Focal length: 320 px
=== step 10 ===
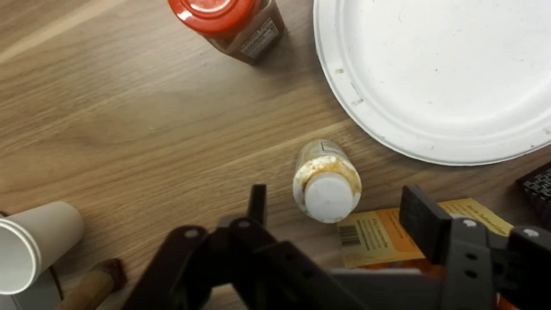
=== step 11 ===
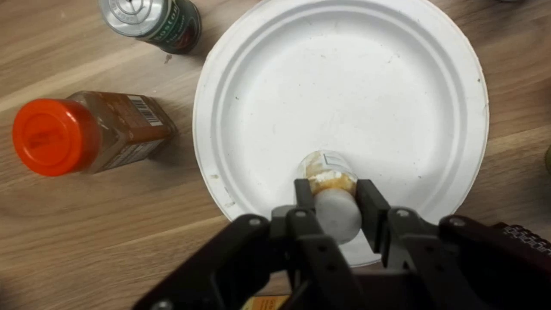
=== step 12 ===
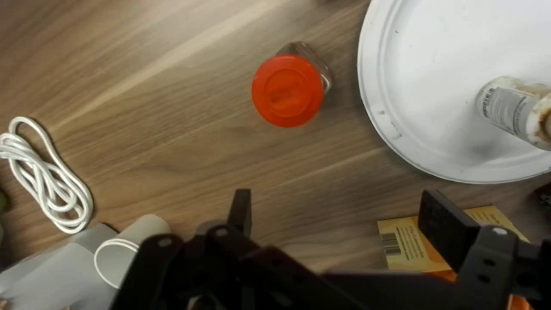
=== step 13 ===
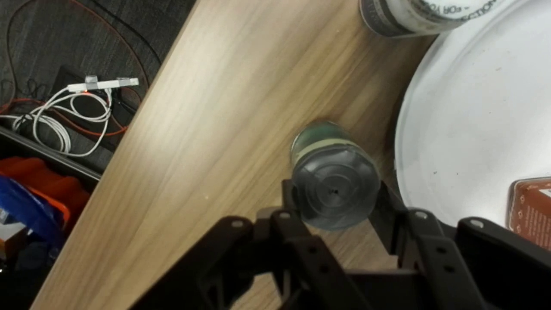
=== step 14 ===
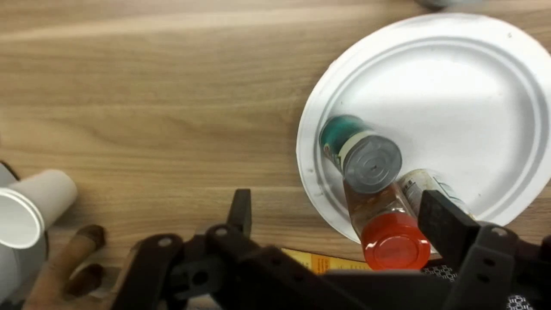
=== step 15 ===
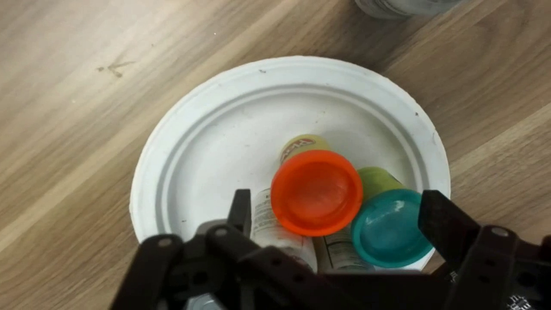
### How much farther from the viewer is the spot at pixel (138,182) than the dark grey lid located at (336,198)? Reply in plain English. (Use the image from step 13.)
My estimate is 9 centimeters.

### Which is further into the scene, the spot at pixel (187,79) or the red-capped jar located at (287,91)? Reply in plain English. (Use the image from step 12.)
My answer is the spot at pixel (187,79).

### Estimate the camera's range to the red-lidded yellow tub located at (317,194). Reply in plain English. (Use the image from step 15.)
The camera is 17 centimeters from the red-lidded yellow tub located at (317,194).

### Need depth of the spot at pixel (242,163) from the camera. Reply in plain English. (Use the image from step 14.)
That's 32 centimeters.

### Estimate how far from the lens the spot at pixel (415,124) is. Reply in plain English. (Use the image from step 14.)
Around 28 centimeters.

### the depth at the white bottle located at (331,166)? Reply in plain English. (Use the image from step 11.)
Roughly 18 centimeters.

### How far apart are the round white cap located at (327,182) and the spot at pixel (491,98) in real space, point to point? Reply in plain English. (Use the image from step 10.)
Approximately 16 centimeters.

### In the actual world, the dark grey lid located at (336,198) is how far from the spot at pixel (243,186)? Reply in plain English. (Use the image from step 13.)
That's roughly 10 centimeters.

